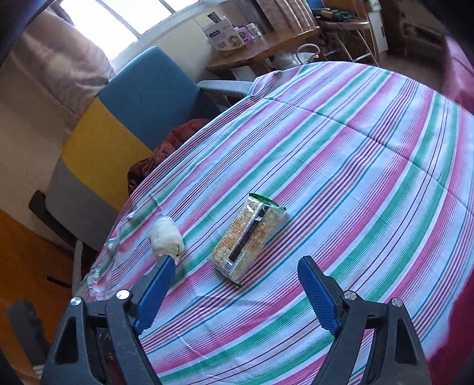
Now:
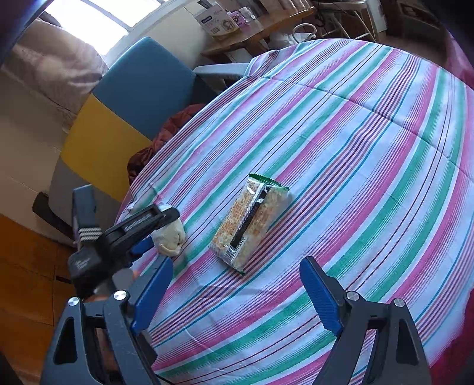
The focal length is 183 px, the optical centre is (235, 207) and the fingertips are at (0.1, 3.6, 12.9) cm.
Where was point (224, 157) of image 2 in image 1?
[225, 175]
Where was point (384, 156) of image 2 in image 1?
[376, 180]
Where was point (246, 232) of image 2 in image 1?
[244, 247]
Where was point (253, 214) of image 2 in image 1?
[251, 231]
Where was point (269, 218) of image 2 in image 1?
[266, 235]
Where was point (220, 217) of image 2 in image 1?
[220, 232]
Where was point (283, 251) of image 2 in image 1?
[278, 266]
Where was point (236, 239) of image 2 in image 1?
[235, 253]
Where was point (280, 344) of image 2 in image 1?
[273, 352]
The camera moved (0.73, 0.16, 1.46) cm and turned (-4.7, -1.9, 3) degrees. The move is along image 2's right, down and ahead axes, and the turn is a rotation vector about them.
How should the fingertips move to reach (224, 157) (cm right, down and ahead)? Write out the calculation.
In image 1: (225, 175)
Lens distortion: small
With the camera's turn undone = (225, 175) rotated by (4.7, 1.9, -3) degrees = (229, 160)
Shift in x = 229 - 224 = 5 px, too small to triangulate
Depth ~ 28.0 cm
Right of the camera ~ -1.9 cm
Down from the camera ~ -7.8 cm
Offset = (right, down, depth) - fingertips = (-1.9, -7.8, 28.0) - (0.1, 3.6, 12.9) = (-2.0, -11.4, 15.1) cm
Between the fingers? no
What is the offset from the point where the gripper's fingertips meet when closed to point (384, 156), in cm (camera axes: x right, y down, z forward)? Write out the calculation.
In image 1: (376, 180)
Lens distortion: too large to triangulate
Depth ~ 14.2 cm
Right of the camera ~ 16.1 cm
Down from the camera ~ -5.5 cm
Offset = (right, down, depth) - fingertips = (16.1, -5.5, 14.2) - (0.1, 3.6, 12.9) = (16.0, -9.1, 1.3) cm
Between the fingers? no
